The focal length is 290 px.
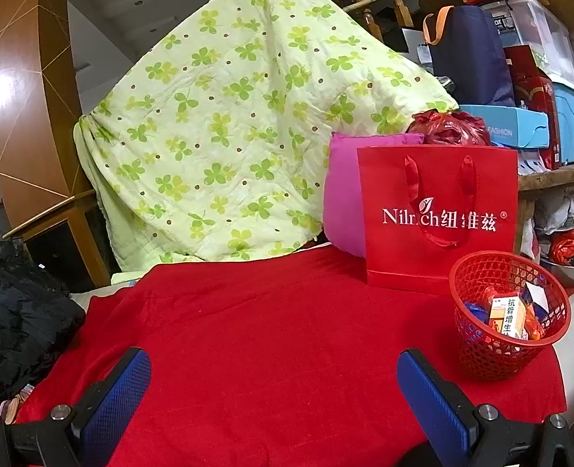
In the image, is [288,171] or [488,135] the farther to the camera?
[288,171]

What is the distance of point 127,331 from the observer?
2.331ft

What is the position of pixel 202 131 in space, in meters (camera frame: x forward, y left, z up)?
(1.179, 0.361, 0.451)

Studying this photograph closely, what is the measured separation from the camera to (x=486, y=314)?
38.5 centimetres

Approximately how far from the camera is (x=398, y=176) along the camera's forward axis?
23.34 inches

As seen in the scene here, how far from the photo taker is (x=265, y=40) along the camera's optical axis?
1149 mm

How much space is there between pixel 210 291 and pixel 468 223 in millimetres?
737

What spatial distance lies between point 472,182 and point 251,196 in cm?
90.6

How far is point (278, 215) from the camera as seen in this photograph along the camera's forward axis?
1.21 meters

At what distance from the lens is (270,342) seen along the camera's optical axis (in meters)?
0.60

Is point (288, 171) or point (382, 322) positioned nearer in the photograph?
point (382, 322)

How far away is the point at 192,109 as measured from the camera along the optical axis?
3.785 feet

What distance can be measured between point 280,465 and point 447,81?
1.09m

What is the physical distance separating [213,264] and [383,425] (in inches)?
30.39

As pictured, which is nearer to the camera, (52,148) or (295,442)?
(295,442)

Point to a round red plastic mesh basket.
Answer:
(509, 315)

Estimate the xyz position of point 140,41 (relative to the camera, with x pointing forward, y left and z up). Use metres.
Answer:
(3.191, 2.052, 2.903)

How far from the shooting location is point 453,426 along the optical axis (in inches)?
2.44

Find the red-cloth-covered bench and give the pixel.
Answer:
(272,344)
